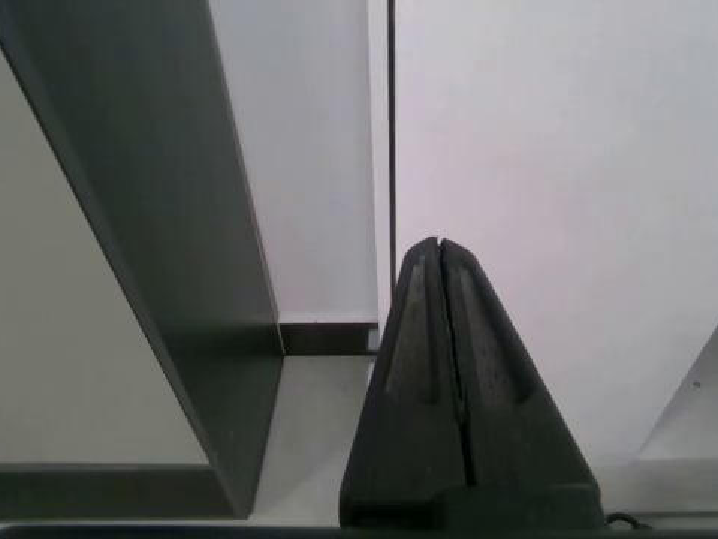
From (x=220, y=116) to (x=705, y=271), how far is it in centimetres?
45.4

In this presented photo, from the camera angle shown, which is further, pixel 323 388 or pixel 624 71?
pixel 323 388

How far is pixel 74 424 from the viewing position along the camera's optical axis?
46.9 cm

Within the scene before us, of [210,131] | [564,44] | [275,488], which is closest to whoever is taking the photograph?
[564,44]

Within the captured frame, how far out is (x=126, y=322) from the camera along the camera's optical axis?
0.379 m

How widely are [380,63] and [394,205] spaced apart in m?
0.085

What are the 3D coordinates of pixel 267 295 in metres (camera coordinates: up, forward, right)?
(-0.037, 0.687, -0.125)

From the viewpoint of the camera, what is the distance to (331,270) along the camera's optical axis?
0.678 metres

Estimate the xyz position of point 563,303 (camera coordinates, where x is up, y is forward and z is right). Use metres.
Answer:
(-0.024, 0.341, 0.147)

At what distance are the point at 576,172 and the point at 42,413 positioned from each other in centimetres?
48.6

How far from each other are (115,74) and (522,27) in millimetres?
256

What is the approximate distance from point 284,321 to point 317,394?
0.392 feet

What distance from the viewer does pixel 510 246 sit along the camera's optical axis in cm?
31.4

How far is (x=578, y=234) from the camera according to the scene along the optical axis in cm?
30.4

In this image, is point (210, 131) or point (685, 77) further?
point (210, 131)

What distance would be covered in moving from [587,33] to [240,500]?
568 millimetres

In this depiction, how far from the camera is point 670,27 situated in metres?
0.225

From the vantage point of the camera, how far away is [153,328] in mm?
384

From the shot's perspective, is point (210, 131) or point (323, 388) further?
point (323, 388)

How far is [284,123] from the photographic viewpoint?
547 millimetres

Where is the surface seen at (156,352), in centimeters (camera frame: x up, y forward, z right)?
(-6.6, 40.1, -16.0)

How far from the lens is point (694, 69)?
0.773 ft

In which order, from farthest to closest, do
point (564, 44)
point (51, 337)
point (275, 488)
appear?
point (275, 488) > point (51, 337) > point (564, 44)
